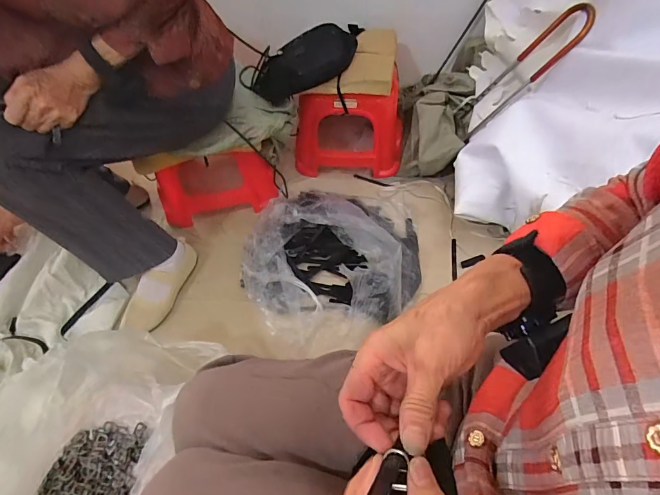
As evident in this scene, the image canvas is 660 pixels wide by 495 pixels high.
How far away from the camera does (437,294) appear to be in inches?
10.73

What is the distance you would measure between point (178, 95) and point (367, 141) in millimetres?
816

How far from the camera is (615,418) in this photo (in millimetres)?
182

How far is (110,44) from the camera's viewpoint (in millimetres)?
591

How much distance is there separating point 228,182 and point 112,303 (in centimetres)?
42.2

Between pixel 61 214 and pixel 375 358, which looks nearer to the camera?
pixel 375 358

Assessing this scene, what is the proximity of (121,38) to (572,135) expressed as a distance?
90.6 centimetres

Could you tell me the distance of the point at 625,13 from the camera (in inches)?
31.97

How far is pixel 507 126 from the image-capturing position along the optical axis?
996mm

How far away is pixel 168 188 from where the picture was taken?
105.0 centimetres

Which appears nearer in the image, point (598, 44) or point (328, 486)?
point (328, 486)

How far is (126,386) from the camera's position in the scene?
602mm

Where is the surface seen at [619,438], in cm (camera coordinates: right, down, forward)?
(13.1, 8.6, 17.7)

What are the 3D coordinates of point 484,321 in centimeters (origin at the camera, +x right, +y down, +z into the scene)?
(10.9, 5.2, 27.6)

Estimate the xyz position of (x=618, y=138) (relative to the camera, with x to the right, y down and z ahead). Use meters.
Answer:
(0.595, -0.225, 0.807)

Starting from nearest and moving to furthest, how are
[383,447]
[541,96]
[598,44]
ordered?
[383,447] < [598,44] < [541,96]

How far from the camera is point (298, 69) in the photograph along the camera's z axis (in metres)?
1.06

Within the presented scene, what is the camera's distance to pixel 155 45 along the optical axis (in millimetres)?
607

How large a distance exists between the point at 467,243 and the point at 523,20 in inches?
23.98

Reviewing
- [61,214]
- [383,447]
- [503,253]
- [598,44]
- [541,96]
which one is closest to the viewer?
[383,447]

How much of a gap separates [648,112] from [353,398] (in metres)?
0.89

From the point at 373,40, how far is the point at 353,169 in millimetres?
343

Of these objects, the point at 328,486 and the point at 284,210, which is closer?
the point at 328,486
